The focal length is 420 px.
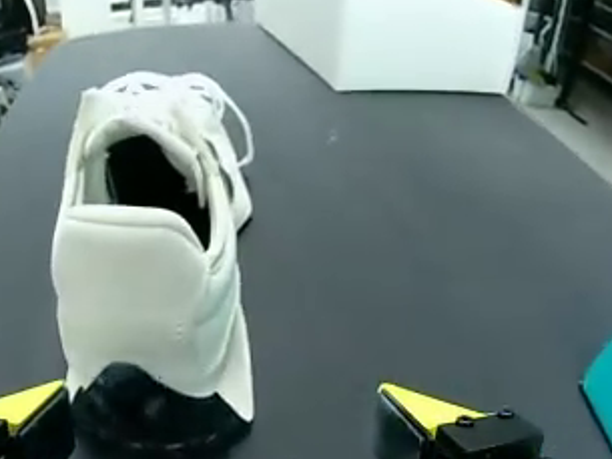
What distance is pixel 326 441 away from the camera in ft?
0.598

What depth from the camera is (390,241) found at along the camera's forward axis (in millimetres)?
299

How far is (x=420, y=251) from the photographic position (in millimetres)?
295

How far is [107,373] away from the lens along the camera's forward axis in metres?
0.124

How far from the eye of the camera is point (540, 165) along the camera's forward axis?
437 millimetres

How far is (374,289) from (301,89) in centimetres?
31.5

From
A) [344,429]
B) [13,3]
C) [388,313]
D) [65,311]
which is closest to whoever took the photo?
[65,311]

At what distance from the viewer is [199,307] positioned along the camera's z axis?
12.9 centimetres

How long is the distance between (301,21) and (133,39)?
312 millimetres

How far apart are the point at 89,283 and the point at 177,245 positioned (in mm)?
30

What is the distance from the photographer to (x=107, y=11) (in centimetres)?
310.4

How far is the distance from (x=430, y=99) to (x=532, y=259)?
0.296 m

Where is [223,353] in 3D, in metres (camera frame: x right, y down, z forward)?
(-0.031, 0.048, 0.156)

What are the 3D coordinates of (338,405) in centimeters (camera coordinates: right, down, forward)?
(1.8, 8.7, 19.8)

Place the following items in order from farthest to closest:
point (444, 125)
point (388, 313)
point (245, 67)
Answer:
point (245, 67) → point (444, 125) → point (388, 313)

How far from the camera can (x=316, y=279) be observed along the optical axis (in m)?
0.263

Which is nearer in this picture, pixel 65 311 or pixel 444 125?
pixel 65 311

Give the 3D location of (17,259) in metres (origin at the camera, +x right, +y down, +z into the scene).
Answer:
(-0.193, 0.020, 0.239)

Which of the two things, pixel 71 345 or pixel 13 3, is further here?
pixel 13 3

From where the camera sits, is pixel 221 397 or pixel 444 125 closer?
pixel 221 397

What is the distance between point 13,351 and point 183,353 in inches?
5.31

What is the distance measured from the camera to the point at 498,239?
1.042ft

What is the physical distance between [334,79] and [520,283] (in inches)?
13.14
